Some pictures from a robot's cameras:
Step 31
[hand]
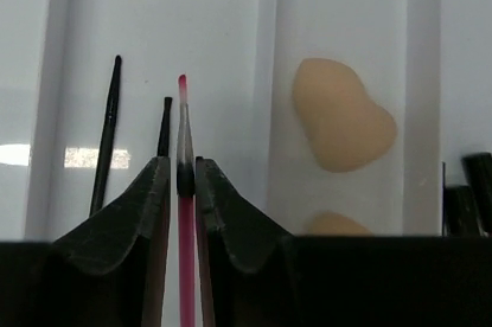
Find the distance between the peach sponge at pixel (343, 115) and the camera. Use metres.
0.212 metres

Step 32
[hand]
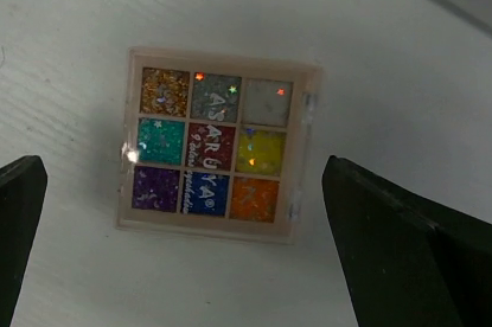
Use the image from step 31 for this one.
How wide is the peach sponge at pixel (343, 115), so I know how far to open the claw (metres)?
0.034 metres

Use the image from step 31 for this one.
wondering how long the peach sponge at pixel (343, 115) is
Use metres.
0.054 metres

